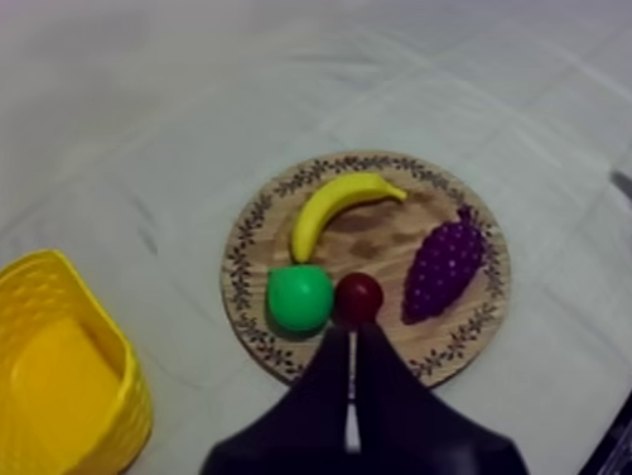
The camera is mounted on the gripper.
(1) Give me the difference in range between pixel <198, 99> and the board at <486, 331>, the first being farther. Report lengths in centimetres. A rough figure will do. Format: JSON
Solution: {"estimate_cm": 26}
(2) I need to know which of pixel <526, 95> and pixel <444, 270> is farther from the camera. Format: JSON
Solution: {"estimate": "pixel <526, 95>"}
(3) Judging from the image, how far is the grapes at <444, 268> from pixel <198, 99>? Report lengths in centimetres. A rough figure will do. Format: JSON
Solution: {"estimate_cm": 48}
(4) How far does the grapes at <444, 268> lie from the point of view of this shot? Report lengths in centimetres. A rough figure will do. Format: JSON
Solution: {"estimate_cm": 49}
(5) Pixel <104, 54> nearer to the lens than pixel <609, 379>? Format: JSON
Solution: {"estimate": false}
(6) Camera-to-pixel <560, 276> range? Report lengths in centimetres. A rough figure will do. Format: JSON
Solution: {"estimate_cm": 52}
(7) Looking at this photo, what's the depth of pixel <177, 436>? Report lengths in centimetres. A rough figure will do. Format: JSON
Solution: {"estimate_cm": 46}
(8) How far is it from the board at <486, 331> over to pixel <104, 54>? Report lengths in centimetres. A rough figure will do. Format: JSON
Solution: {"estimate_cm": 60}
